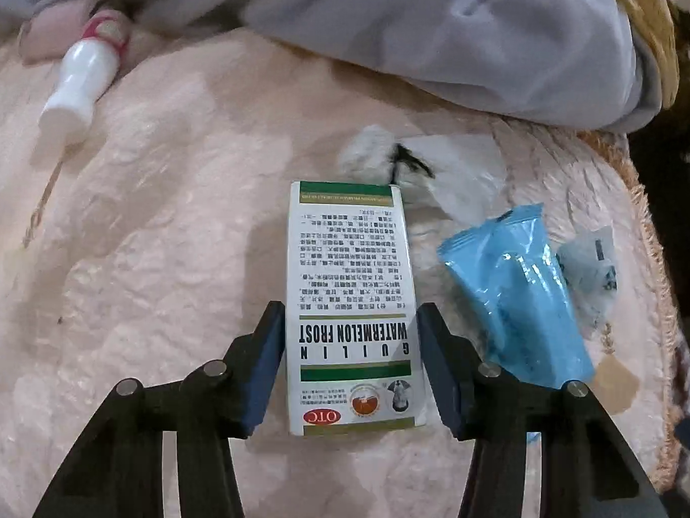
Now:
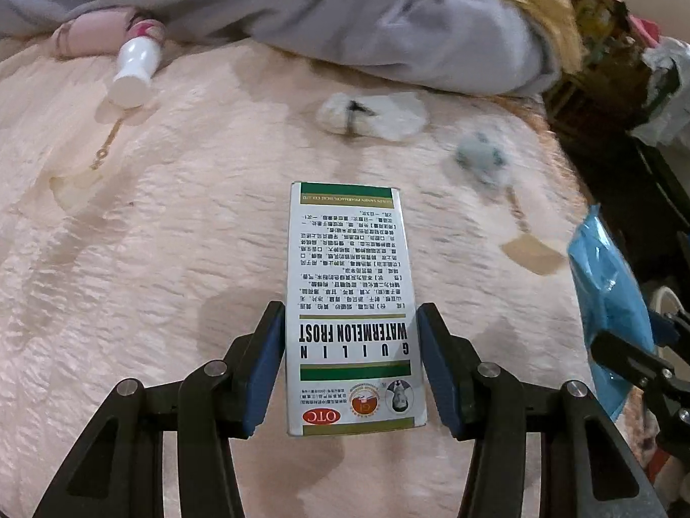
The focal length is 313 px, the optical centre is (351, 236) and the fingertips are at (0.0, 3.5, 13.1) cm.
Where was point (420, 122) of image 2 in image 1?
[502, 187]
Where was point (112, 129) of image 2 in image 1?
[51, 178]
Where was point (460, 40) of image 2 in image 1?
[575, 58]
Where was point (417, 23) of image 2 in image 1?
[508, 20]
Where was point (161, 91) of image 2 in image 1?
[108, 119]
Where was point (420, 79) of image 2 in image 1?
[507, 111]
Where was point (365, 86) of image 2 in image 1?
[416, 108]
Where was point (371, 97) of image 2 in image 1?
[426, 138]
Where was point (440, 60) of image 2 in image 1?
[541, 87]
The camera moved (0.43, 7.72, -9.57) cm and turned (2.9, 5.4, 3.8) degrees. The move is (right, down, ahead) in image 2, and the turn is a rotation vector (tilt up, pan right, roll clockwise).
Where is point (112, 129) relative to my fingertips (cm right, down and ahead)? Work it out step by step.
In image 1: (51, 178)
Lens distortion: too large to triangulate
Estimated depth ≈ 20.3 cm
Right of the camera ≈ -20.9 cm
Down from the camera ≈ -9.3 cm
From the fingertips = (right, down, depth) - fingertips = (-20.9, -9.3, 20.3) - (0.0, 3.5, 13.1) = (-20.9, -12.8, 7.2) cm
Between the fingers? no
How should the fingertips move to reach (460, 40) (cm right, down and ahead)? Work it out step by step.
In image 1: (575, 58)
Lens distortion: too large to triangulate
Estimated depth ≈ 22.8 cm
Right of the camera ≈ 9.8 cm
Down from the camera ≈ -17.5 cm
From the fingertips = (right, down, depth) - fingertips = (9.8, -17.5, 22.8) - (0.0, 3.5, 13.1) = (9.8, -21.0, 9.7) cm
Between the fingers? no
